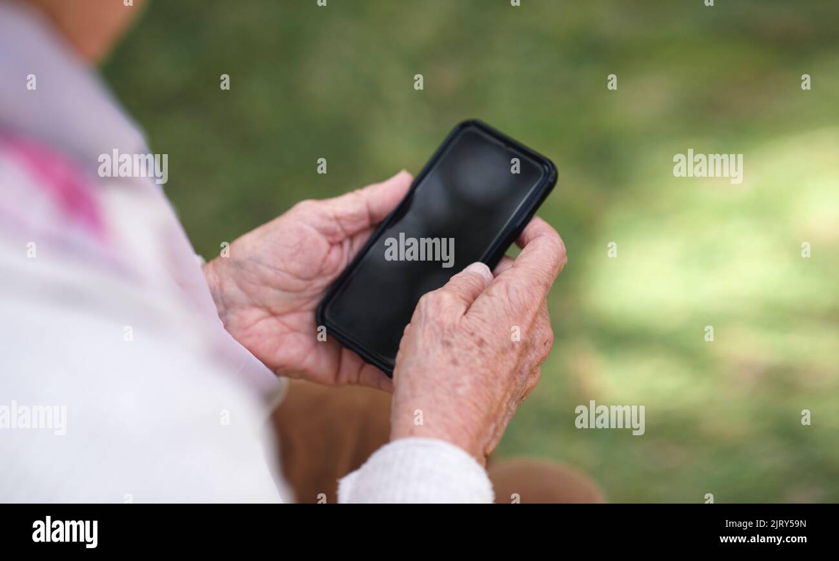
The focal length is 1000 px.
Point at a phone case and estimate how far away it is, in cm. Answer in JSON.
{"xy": [486, 257], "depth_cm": 46.6}
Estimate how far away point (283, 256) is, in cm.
48.6
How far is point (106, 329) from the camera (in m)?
0.311
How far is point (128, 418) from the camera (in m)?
0.313
